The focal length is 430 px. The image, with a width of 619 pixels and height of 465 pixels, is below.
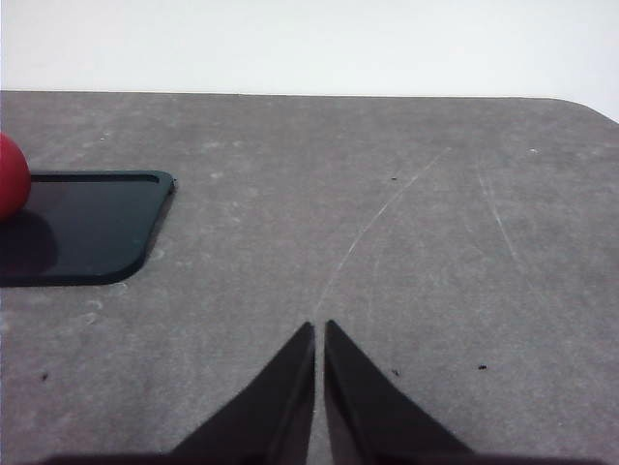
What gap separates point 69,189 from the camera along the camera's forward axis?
1.340ft

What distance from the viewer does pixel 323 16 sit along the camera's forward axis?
0.64 m

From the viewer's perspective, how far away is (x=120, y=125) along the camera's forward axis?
55.8cm

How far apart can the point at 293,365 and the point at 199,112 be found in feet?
1.88

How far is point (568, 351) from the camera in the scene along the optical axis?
27.5 centimetres

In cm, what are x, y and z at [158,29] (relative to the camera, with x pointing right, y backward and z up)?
(-23.1, -63.6, 29.2)

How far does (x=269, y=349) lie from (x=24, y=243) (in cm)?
21.7

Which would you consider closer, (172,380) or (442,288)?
(172,380)

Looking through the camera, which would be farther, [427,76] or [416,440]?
[427,76]

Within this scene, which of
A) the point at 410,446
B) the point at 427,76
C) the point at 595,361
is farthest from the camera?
the point at 427,76

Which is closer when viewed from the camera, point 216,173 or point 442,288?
point 442,288

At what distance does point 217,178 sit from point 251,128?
14.5 cm

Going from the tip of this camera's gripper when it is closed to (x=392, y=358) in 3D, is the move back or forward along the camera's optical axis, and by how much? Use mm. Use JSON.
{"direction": "forward", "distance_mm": 140}

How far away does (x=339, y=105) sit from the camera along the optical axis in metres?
0.67

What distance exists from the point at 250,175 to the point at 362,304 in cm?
21.6

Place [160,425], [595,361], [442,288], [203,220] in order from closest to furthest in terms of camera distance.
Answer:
[160,425] → [595,361] → [442,288] → [203,220]

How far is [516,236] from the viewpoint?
38.0cm

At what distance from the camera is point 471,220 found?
40.1 cm

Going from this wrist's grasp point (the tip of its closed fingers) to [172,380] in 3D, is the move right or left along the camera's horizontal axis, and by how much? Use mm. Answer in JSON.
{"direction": "left", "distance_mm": 82}

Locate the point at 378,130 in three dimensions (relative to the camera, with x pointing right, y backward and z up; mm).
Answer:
(82, -583, 135)

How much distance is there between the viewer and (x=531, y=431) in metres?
0.23

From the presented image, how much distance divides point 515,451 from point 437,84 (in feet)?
1.98

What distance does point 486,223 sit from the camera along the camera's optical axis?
39.7 cm

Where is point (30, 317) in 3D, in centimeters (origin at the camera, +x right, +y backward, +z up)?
(-18.3, -27.9, -5.5)

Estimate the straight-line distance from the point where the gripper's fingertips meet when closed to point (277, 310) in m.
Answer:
0.17

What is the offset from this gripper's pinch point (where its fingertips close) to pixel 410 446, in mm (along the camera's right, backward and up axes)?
(13, 56, -3)

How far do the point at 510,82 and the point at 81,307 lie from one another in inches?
27.24
